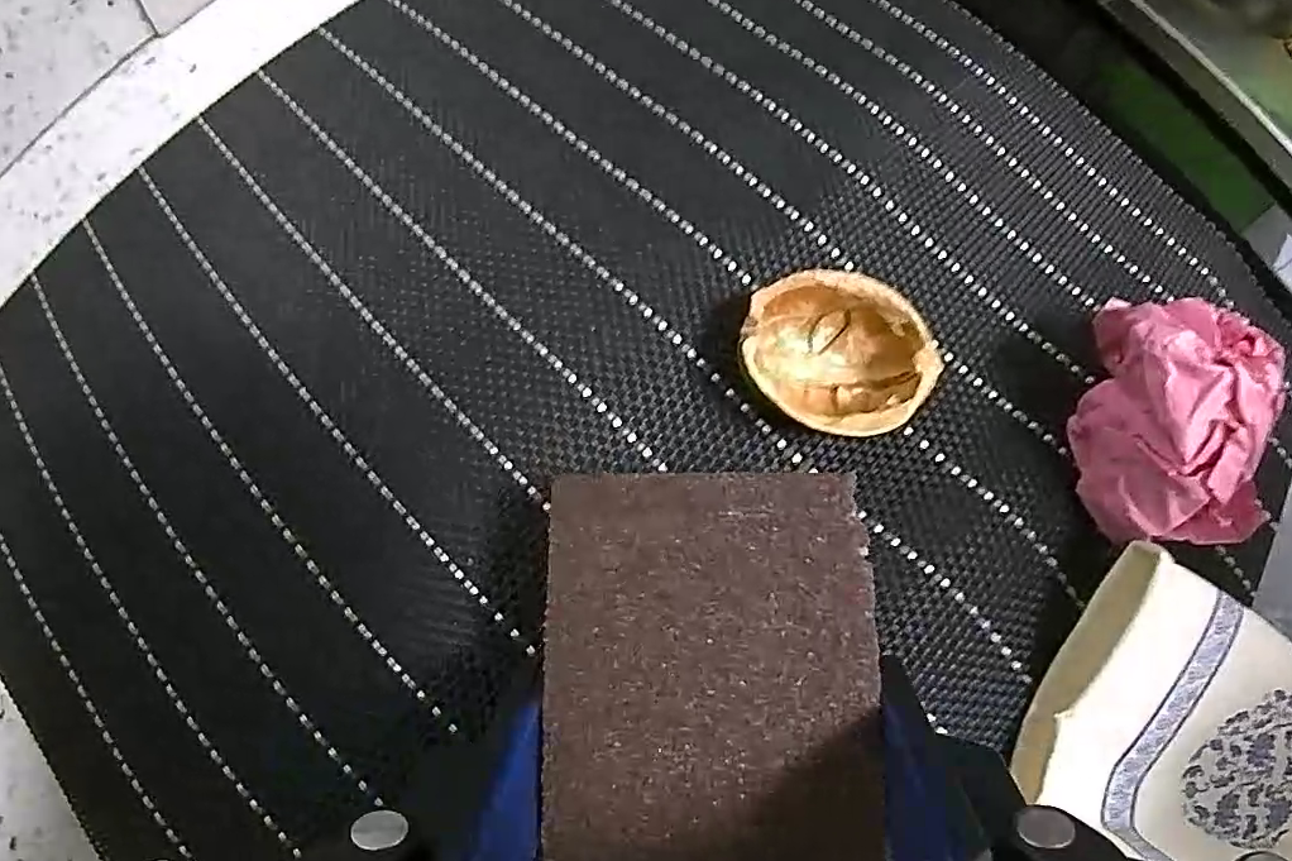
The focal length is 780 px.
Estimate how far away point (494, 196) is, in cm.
15.3
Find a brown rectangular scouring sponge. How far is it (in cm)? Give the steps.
Pixel: (711, 709)
Endpoints: (542, 717), (877, 711)
Size in pixels = sqrt((877 - 542)^2 + (717 - 711)^2) = 335 px
Actual size ≈ 4.6 cm
Depth = focal length * actual size / size in pixels = 780 * 4.6 / 335 = 10.7 cm
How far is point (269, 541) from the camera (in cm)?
13.0
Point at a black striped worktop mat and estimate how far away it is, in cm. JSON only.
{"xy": [401, 290], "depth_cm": 14.6}
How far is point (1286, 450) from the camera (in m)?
0.16
